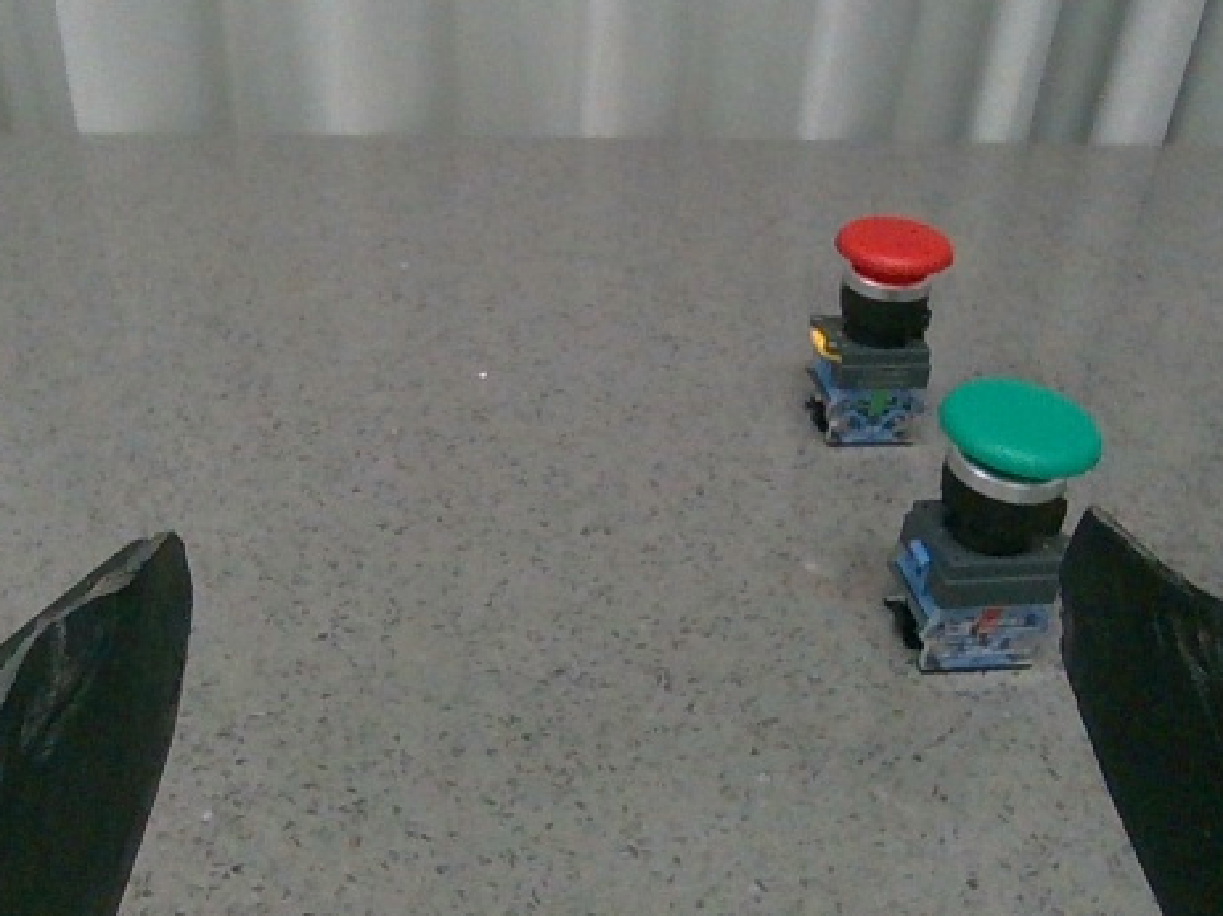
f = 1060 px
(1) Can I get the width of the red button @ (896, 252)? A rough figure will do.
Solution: I'd put it at 0.04 m.
